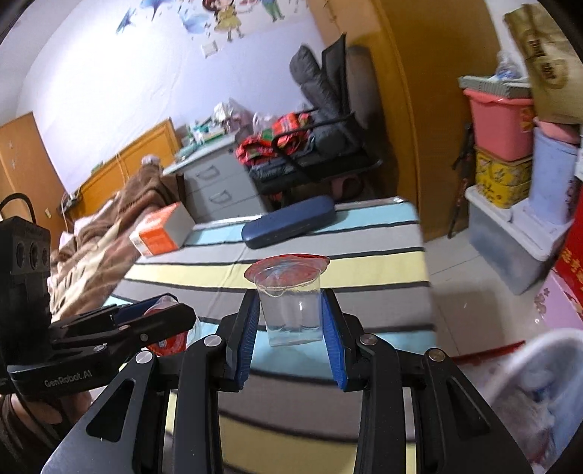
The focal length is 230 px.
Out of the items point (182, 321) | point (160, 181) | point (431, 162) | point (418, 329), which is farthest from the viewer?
point (160, 181)

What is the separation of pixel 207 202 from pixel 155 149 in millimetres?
585

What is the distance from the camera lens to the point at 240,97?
45.34 inches

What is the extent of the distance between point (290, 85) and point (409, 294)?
4.332 feet

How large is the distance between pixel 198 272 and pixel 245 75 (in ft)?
4.036

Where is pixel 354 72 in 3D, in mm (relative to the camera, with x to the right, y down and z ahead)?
(270, -693, 771)

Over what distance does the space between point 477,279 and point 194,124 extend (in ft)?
5.310

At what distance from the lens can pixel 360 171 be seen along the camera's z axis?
782 millimetres

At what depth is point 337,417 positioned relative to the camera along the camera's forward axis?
0.454ft

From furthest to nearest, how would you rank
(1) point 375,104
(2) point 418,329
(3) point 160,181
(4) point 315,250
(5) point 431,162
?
(3) point 160,181
(1) point 375,104
(5) point 431,162
(4) point 315,250
(2) point 418,329

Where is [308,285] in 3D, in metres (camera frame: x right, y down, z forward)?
(0.008, 0.023, 0.108)

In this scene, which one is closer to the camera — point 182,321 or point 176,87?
point 182,321

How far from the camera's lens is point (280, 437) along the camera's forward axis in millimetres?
135

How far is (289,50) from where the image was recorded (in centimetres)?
100.5

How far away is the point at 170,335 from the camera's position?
0.395 feet

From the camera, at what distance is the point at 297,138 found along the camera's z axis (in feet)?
2.440

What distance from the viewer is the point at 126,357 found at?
83 millimetres

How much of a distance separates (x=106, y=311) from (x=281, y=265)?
159 millimetres

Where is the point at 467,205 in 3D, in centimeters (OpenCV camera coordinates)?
(70.2, -13.0, 72.1)

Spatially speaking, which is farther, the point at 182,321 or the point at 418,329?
the point at 418,329

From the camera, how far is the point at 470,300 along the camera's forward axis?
1.952 feet

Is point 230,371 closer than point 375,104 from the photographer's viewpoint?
Yes

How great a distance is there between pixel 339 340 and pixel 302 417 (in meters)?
0.129
